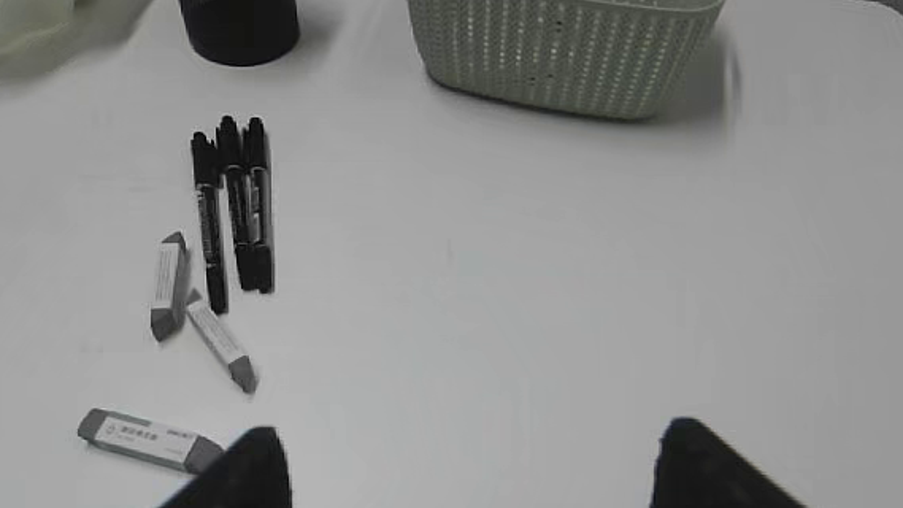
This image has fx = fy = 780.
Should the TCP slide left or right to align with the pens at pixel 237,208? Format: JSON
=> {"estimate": "left"}
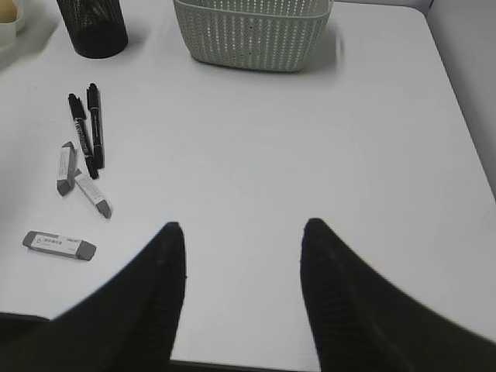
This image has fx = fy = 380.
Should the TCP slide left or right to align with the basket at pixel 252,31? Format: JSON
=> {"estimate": "right"}
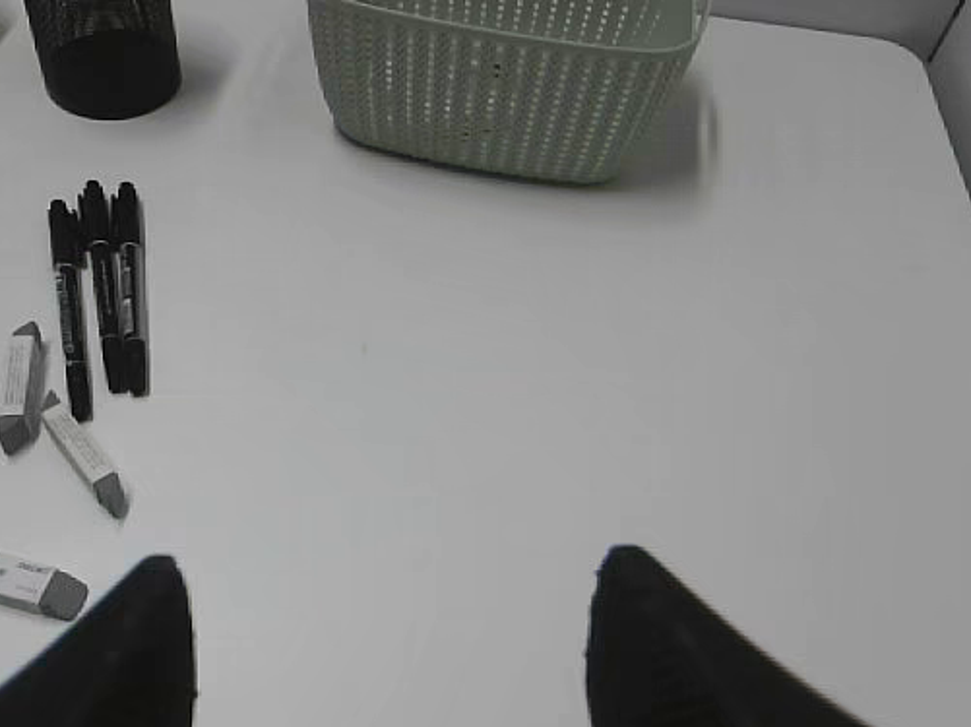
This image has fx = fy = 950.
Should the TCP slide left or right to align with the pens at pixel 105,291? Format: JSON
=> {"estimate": "left"}
